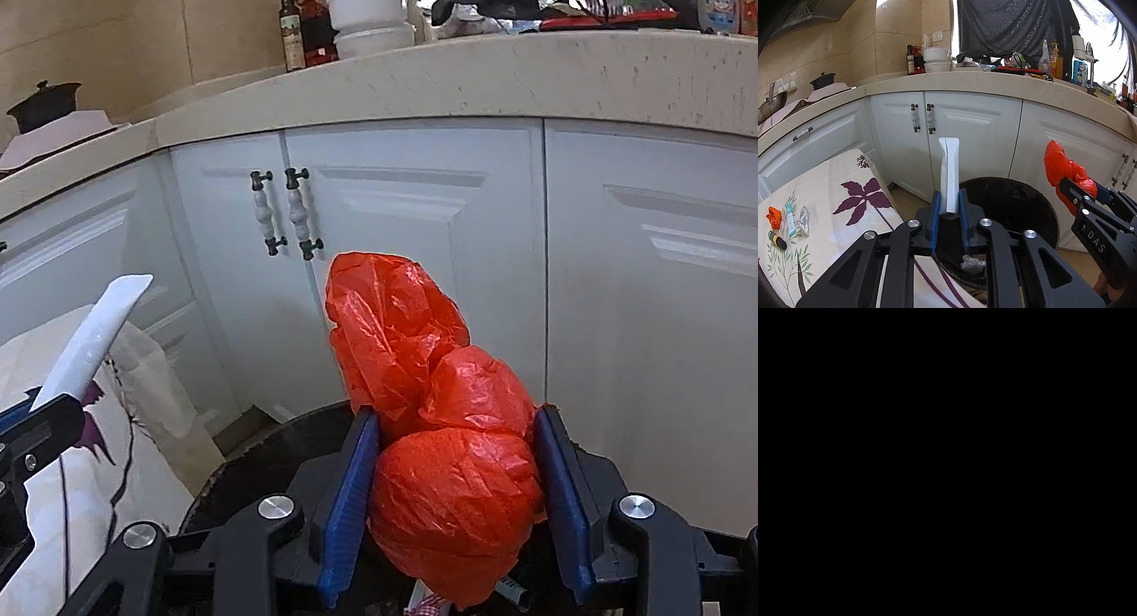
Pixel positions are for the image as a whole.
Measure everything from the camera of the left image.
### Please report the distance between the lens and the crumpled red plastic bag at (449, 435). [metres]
0.098

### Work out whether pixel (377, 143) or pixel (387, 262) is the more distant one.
pixel (377, 143)

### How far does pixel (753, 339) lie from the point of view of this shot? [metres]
0.269

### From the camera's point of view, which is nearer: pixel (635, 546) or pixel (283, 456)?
pixel (635, 546)

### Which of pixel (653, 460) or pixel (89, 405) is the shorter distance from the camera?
pixel (89, 405)

